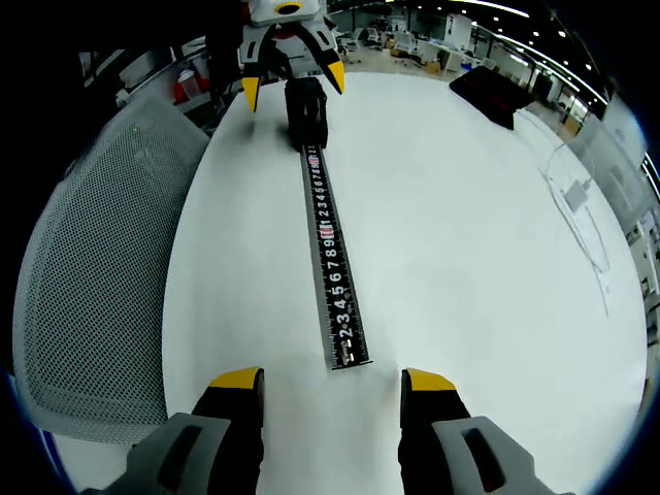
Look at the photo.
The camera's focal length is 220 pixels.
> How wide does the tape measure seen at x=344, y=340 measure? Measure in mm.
Around 27mm.
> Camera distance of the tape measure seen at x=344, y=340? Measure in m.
Around 0.142m.
